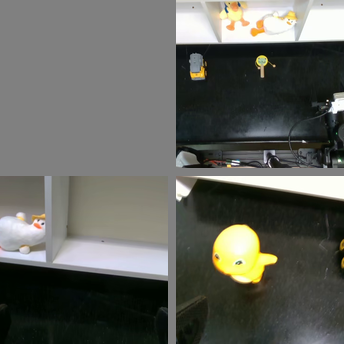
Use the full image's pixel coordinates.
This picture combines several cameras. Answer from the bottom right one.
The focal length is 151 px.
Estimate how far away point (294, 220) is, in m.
0.377
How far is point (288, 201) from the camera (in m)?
0.403
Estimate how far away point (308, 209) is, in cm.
39.4
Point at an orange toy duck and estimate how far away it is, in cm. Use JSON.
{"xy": [240, 254], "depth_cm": 18.6}
